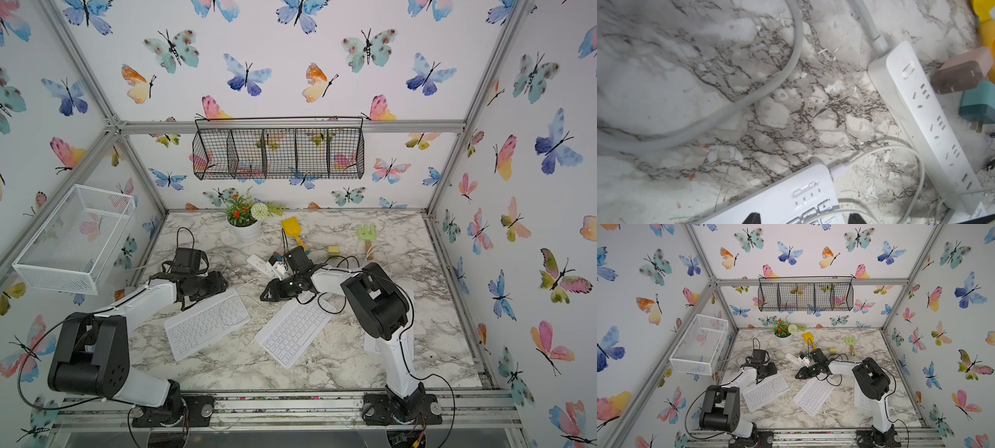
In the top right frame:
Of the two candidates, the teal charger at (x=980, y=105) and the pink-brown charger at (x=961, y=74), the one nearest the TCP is the pink-brown charger.
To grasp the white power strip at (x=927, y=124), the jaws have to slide right.
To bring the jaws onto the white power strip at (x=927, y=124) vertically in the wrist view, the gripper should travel 2 centimeters up.
